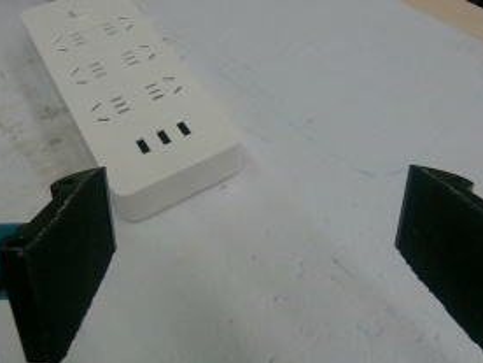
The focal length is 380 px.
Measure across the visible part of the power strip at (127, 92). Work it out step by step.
Physical size ~ 8.3 cm
Endpoints: (76, 119), (182, 65)
Apparent size = sqrt((182 - 76)**2 + (119 - 65)**2) = 119 px
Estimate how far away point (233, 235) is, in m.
0.232
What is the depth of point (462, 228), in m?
0.086
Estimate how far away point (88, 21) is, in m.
0.300
